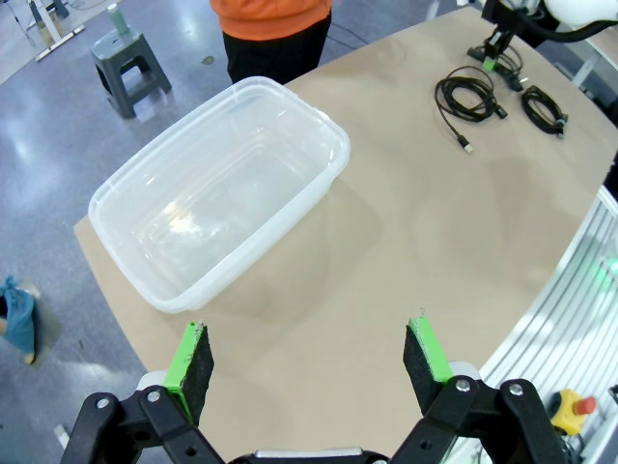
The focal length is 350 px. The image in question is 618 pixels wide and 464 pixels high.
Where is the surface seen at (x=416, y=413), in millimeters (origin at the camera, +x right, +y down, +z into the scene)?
(151, 241, 429)

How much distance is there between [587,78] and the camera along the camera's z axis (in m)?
2.062

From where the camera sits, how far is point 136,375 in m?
1.229

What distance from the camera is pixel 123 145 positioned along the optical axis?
65.99 inches

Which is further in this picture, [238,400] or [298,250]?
[298,250]

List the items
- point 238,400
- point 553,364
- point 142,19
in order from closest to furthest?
point 238,400, point 553,364, point 142,19

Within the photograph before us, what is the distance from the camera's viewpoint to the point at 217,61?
1907 millimetres

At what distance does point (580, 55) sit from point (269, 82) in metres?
3.382

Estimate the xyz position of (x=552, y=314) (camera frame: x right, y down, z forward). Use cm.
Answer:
(54.0, 16.7, 62.8)

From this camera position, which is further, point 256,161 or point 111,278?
point 256,161

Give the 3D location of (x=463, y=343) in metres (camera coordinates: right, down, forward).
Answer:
(0.230, 0.154, 0.467)

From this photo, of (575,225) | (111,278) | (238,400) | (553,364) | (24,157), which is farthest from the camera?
(24,157)

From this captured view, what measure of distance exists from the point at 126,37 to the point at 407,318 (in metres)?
1.828

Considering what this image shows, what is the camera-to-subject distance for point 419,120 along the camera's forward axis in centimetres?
62.1

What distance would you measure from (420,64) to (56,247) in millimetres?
1746

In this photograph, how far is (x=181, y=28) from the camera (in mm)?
2067

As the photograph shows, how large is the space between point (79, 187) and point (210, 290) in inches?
64.41

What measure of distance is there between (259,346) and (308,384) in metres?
0.084

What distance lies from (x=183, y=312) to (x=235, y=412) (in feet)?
0.518

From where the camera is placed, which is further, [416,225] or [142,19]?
[142,19]

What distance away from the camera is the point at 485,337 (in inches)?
18.50

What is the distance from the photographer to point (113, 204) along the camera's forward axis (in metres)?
0.434

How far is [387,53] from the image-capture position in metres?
0.696
